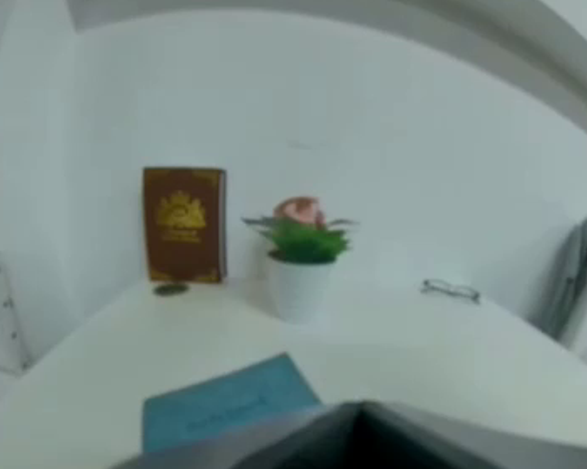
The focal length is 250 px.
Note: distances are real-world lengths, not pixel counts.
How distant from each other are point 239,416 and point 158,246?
41.0cm

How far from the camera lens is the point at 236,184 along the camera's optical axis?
1.724ft

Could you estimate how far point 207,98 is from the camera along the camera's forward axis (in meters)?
0.496

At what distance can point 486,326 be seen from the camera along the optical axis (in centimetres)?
35.0

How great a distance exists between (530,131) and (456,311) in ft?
1.829

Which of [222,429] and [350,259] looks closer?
[222,429]

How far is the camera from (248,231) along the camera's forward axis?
541mm

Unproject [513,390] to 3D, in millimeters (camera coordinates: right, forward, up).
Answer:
(260, 193, -185)

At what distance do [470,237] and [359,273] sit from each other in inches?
12.13

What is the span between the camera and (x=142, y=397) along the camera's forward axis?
21.6 cm

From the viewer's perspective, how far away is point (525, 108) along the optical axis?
483mm

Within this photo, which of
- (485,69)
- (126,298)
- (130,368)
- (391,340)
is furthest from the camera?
(485,69)

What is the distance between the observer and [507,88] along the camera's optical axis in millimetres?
477

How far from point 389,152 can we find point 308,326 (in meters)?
0.396

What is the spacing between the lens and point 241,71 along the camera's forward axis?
0.487m

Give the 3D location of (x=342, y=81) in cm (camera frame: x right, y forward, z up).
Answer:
(8.6, 49.0, 31.8)

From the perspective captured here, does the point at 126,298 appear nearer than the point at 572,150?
Yes

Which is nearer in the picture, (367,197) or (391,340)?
(391,340)

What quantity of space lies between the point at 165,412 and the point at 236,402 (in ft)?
0.209

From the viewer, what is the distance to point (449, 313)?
407mm

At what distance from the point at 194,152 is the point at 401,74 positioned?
17.95 inches

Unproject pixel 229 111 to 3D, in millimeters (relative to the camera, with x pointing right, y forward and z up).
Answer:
(-132, 502, 243)

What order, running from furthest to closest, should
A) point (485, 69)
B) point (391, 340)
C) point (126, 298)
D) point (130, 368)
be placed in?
point (485, 69), point (126, 298), point (391, 340), point (130, 368)
